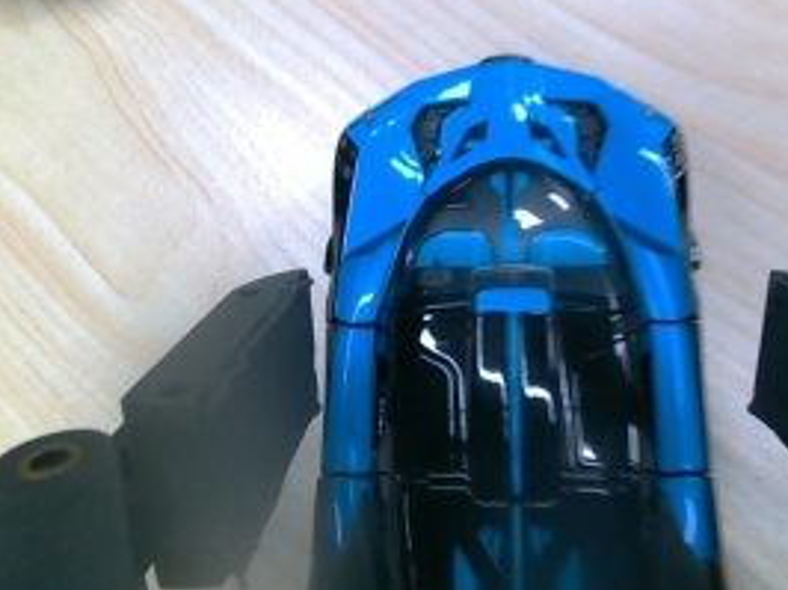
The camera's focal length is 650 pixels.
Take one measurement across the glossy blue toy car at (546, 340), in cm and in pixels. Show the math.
Physical size ≈ 5.2 cm
Endpoints: (329, 338), (697, 342)
Size in pixels = √((697 − 329)² + (342 − 338)²) = 368 px
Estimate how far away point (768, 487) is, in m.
0.120
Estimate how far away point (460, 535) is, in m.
0.079
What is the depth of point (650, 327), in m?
0.090
